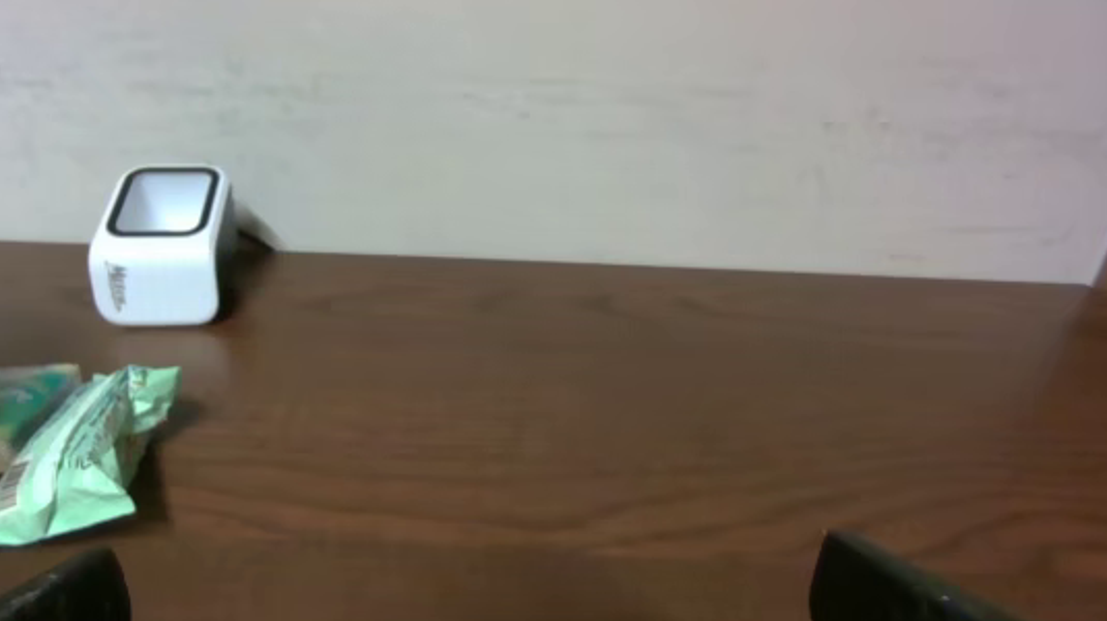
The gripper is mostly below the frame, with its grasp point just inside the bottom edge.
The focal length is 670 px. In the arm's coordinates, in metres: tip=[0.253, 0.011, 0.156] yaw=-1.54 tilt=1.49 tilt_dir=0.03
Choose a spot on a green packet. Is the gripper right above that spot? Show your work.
Green packet: pixel (61, 489)
Going straight down, the gripper lands: below the picture
Gap right in the picture ≈ -0.177 m
Gap up in the picture ≈ 0.164 m
Picture right, in the arm's axes = (cos(yaw), sin(yaw)) = (cos(-1.54), sin(-1.54)) = (0.031, -1.000)
Picture up, in the arm's axes = (-sin(yaw), cos(yaw)) = (1.000, 0.031)
Move = gap right × picture right + gap up × picture up = -0.177 × (0.031, -1.000) + 0.164 × (1.000, 0.031) = (0.159, 0.182) m
New position = tip + move = (0.253, 0.011) + (0.159, 0.182) = (0.412, 0.193) m
Length of the move = √(0.159² + 0.182²) = 0.242 m
Lined up (within 0.02 m)? 0.242 ≥ 0.02, so no
